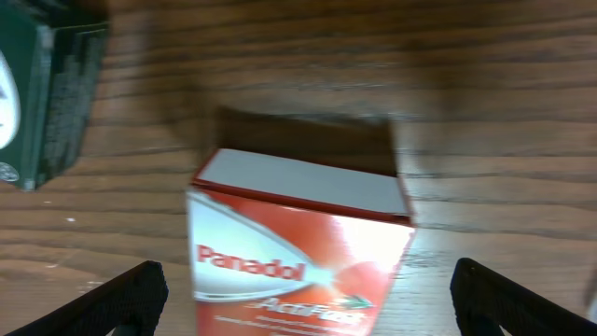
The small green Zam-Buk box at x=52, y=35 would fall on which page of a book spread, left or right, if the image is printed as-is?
Left
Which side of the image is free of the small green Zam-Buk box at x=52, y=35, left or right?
Right
